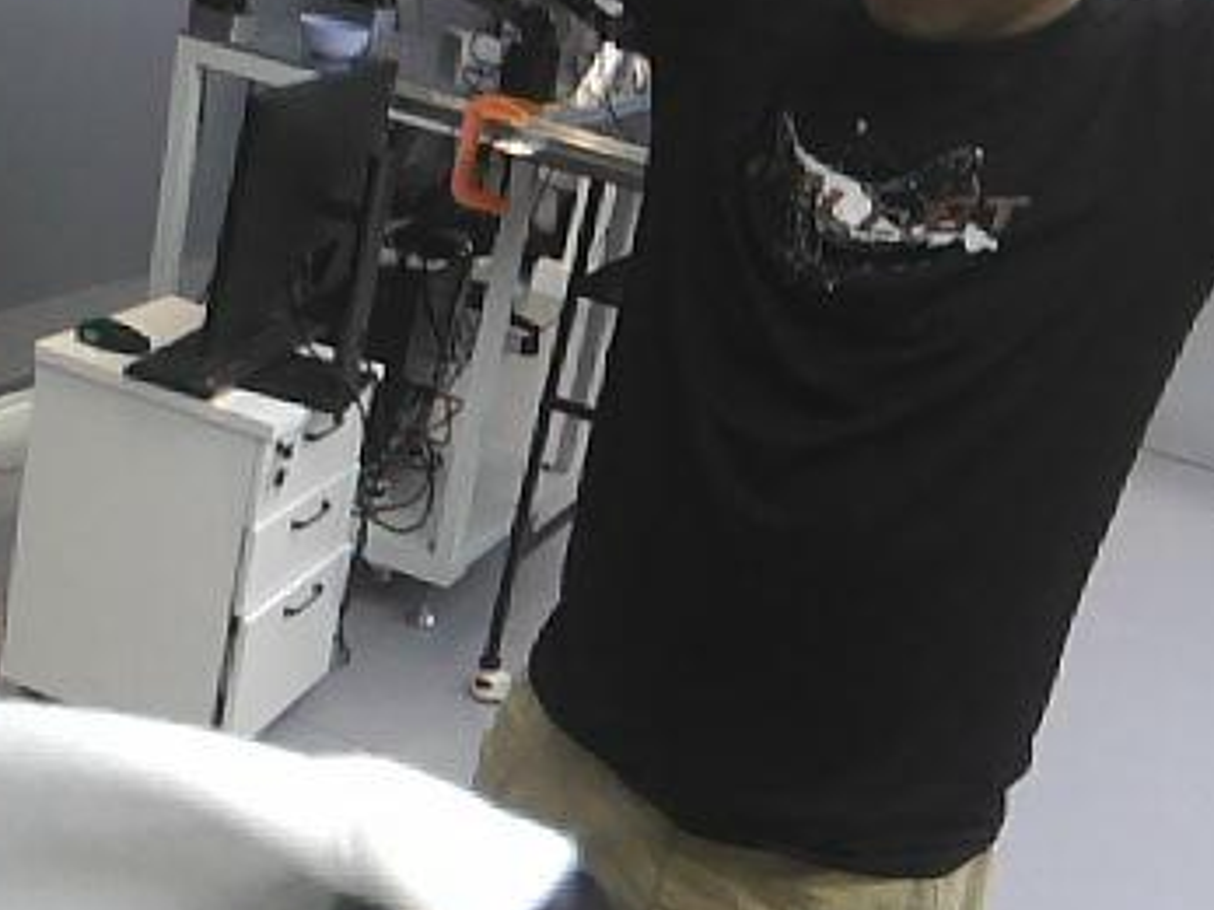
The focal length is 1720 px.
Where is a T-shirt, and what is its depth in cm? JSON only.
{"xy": [925, 264], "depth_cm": 92.6}
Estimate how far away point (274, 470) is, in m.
2.57
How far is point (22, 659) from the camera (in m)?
2.82
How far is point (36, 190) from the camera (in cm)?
387.3
